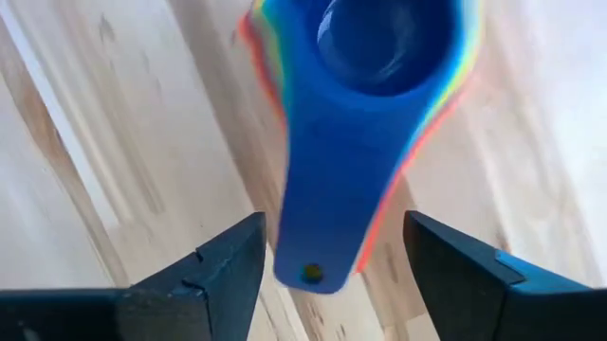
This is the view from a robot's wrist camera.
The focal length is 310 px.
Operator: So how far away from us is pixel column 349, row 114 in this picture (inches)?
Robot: About 3.7in from the camera.
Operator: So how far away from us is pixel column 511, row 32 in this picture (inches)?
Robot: About 6.5in from the camera.
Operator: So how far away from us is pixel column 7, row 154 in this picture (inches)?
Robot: About 6.9in from the camera.
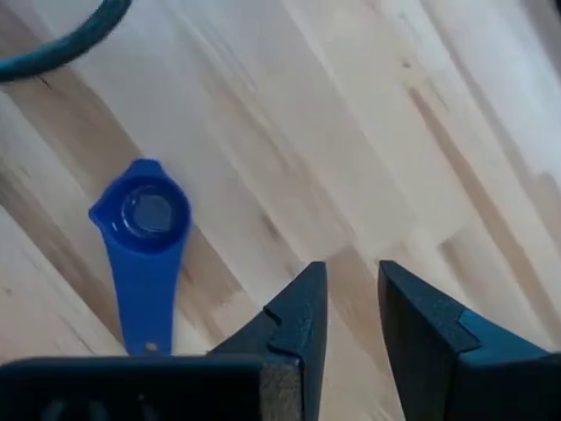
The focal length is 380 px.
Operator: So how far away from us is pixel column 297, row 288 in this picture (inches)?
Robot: About 3.3in from the camera.
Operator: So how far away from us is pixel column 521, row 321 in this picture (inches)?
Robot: About 11.7in from the camera.
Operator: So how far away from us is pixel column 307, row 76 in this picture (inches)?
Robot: About 10.4in from the camera.
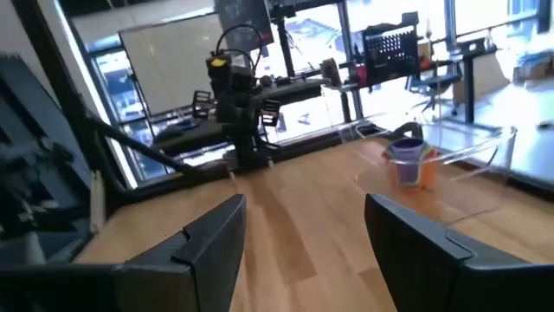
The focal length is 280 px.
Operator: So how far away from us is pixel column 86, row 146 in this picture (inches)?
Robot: About 26.7in from the camera.
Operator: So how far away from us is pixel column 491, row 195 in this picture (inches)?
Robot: About 16.2in from the camera.
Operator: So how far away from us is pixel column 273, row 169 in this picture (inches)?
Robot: About 28.8in from the camera.
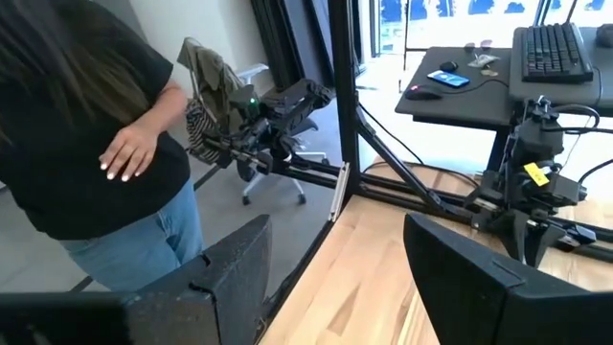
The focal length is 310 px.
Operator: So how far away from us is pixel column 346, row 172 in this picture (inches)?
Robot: About 31.6in from the camera.
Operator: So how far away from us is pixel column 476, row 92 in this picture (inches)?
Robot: About 41.1in from the camera.
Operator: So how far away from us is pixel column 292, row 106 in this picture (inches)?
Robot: About 37.0in from the camera.
